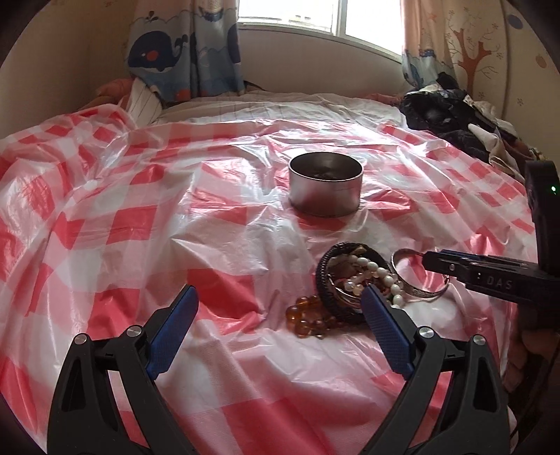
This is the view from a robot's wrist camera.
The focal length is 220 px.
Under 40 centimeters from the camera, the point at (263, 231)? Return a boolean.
true
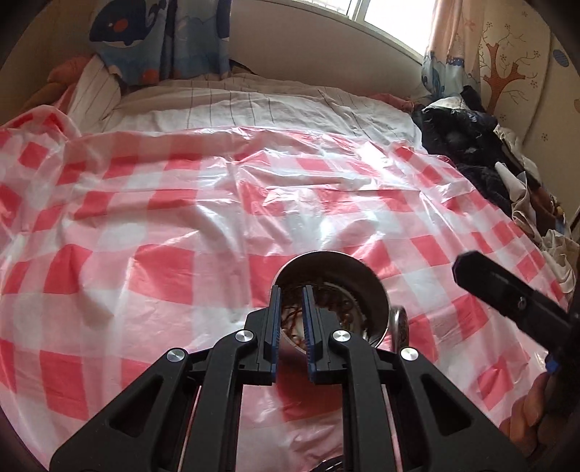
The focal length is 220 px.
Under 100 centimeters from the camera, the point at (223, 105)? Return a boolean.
true
